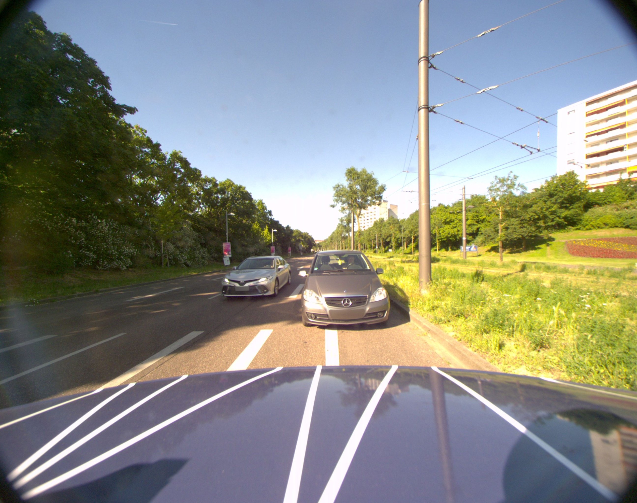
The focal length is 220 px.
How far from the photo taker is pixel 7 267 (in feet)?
35.4

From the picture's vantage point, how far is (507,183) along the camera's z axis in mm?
19018

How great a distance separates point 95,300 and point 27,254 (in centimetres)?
660

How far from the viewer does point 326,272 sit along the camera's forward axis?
6.13 m

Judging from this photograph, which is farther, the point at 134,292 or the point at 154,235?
the point at 154,235

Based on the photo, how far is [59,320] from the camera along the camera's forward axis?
20.7 ft

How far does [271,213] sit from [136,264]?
1682 inches

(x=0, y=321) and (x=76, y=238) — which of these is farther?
(x=76, y=238)

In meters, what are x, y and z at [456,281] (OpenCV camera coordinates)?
(6.08, 1.21, 9.95)

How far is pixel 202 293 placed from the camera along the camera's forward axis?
31.9 ft

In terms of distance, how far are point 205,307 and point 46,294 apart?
26.2ft

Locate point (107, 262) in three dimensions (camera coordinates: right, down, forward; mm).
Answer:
(-13550, 553, 14292)

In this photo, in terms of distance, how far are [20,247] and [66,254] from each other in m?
1.61

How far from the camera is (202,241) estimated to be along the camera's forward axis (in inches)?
1065

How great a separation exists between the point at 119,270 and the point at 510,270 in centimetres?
2619

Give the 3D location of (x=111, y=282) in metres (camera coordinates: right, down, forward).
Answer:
(-12.09, 1.65, 12.99)

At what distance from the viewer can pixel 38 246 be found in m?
11.8

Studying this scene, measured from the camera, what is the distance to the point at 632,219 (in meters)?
30.6

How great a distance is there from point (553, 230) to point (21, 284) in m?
58.8

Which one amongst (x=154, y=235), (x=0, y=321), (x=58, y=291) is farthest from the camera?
(x=154, y=235)

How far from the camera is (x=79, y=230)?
14.2 m

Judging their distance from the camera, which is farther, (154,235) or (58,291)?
(154,235)

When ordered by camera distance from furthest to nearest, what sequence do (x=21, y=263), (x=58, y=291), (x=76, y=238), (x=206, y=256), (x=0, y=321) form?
1. (x=206, y=256)
2. (x=76, y=238)
3. (x=21, y=263)
4. (x=58, y=291)
5. (x=0, y=321)
